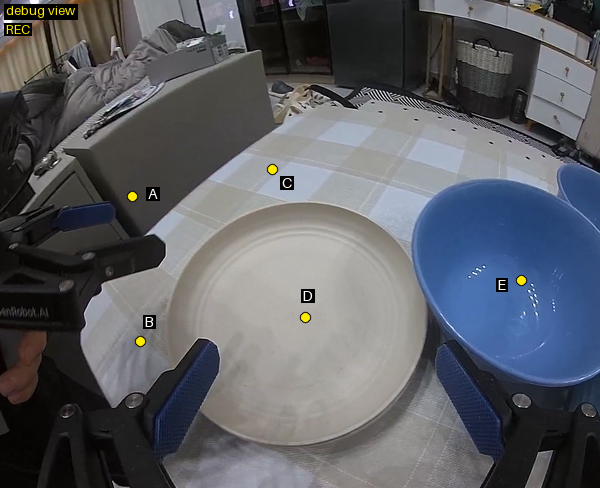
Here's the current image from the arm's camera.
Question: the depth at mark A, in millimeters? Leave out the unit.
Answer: 417

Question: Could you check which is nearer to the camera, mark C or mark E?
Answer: mark E

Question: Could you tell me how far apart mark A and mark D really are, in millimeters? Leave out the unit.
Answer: 391

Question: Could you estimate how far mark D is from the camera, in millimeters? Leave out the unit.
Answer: 216

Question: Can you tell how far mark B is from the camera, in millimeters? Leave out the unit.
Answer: 234

